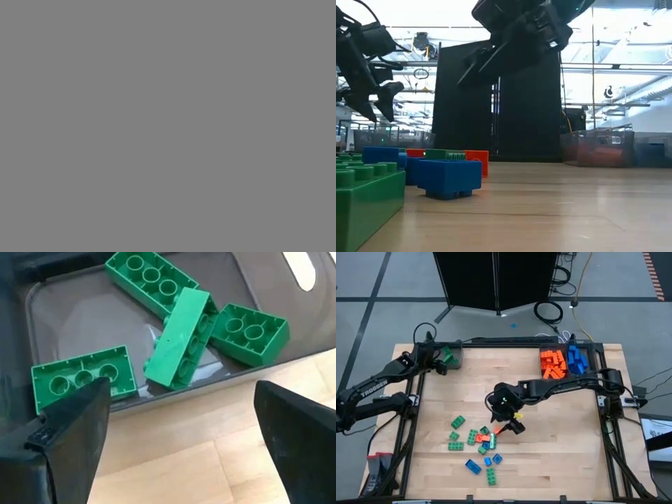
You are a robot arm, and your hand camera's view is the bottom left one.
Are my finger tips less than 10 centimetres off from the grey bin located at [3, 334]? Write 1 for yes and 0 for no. 0
